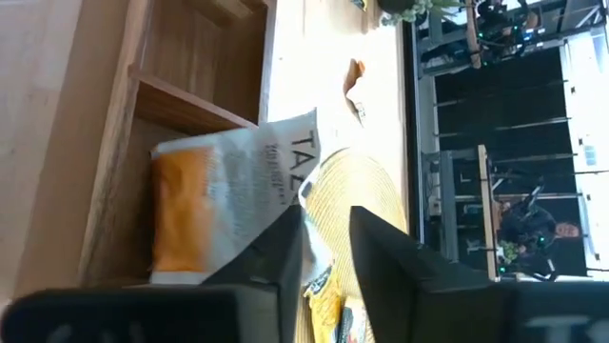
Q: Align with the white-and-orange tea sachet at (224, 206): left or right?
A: Left
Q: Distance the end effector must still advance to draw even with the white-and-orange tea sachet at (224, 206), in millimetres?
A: Around 18 millimetres
